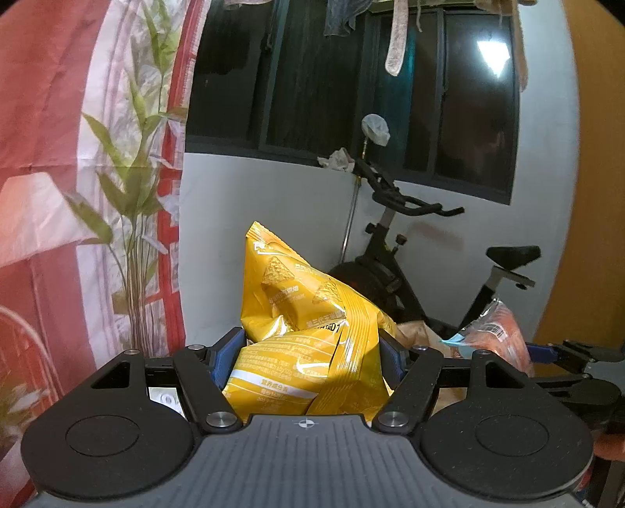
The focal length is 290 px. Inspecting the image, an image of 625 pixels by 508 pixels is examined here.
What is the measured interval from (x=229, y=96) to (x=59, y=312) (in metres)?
1.20

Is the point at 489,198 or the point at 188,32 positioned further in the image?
the point at 489,198

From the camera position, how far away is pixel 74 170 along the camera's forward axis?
341 mm

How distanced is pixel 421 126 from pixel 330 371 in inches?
70.80

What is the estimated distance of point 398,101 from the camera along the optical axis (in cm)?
164.0

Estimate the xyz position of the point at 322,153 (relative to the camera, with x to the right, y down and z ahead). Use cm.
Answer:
(8.4, -64.9, 161.6)

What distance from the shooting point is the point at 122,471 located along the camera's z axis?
1.45 inches

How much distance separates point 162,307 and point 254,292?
0.67 metres

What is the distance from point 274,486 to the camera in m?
0.04

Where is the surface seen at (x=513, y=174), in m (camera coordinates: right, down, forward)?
(0.971, -0.428, 1.075)

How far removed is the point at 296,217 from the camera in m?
1.46

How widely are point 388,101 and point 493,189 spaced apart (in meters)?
0.94

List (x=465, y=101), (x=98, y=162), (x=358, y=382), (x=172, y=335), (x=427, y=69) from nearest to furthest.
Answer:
(x=358, y=382) < (x=98, y=162) < (x=172, y=335) < (x=465, y=101) < (x=427, y=69)

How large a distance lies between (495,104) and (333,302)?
164.8 centimetres

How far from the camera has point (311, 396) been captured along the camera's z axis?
10.8 centimetres

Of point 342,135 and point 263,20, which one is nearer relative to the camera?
point 263,20

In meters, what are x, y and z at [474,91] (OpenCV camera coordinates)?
(0.922, -0.962, 1.208)

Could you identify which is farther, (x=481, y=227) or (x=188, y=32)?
(x=481, y=227)

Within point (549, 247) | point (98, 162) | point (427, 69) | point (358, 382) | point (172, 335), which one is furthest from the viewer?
point (427, 69)

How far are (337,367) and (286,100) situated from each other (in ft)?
5.18

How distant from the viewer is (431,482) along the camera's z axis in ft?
0.13

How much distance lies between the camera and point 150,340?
661 mm

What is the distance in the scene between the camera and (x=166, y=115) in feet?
1.87
